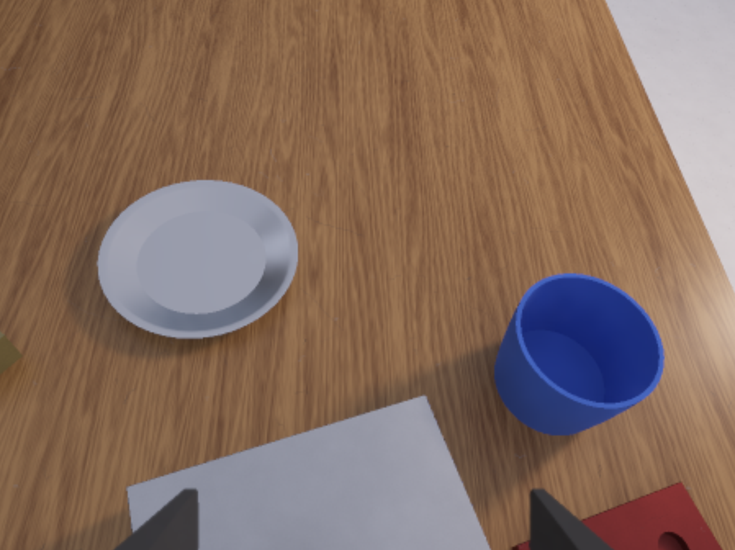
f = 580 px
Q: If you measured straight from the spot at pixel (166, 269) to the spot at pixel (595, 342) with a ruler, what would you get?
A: About 29.3 centimeters.
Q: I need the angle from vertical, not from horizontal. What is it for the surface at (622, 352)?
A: About 6 degrees.
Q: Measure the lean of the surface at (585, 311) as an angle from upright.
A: About 5 degrees.
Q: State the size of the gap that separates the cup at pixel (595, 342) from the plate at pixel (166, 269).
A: About 14.4 centimeters.
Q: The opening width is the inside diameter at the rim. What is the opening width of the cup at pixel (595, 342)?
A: About 8.0 centimeters.
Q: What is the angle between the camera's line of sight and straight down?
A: About 34 degrees.
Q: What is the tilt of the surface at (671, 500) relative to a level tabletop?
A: About 0 degrees.
